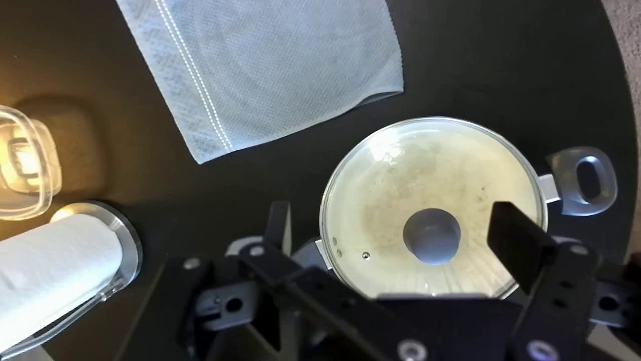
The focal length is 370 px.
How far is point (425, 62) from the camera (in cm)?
48.6
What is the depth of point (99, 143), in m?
0.594
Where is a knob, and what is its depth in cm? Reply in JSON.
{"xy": [431, 235], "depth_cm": 41.7}
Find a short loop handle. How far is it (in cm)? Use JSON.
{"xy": [583, 180], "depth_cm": 42.6}
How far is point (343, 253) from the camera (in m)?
0.515
